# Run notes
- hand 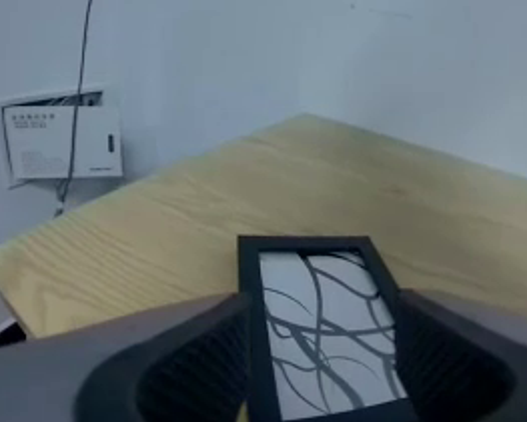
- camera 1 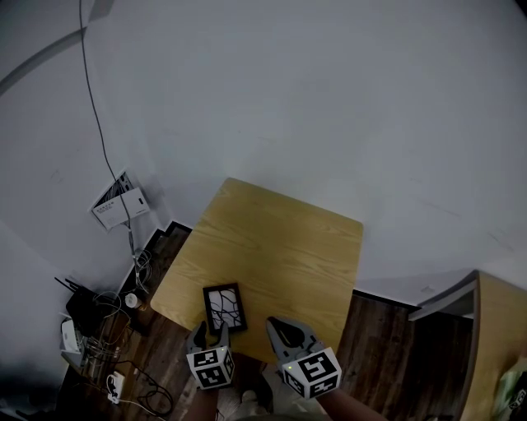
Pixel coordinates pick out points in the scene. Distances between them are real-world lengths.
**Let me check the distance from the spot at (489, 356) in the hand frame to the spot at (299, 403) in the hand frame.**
About 123 millimeters.

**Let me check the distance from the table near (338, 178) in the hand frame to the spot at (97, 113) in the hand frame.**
Just about 629 millimeters.

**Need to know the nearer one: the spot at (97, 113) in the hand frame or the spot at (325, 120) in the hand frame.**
Should be the spot at (325, 120) in the hand frame.

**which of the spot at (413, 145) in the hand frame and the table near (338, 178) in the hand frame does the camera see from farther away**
The spot at (413, 145) in the hand frame is farther.

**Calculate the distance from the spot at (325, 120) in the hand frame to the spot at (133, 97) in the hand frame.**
622 millimeters or so.

